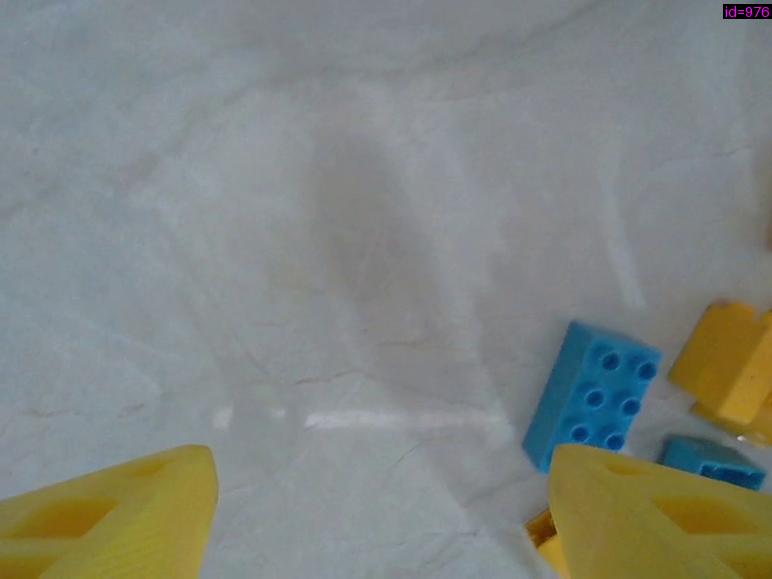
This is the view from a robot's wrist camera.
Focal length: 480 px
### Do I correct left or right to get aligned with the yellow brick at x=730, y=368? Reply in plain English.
Aligning the TCP with the yellow brick at x=730, y=368 requires a shift to the right.

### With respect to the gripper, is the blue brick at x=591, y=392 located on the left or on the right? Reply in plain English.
To center on the blue brick at x=591, y=392, the arm must translate right.

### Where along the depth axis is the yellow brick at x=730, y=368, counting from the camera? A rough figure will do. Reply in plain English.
From where the picture was taken, the yellow brick at x=730, y=368 is about 185 mm away.

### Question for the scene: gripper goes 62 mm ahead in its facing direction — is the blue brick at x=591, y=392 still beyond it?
Yes

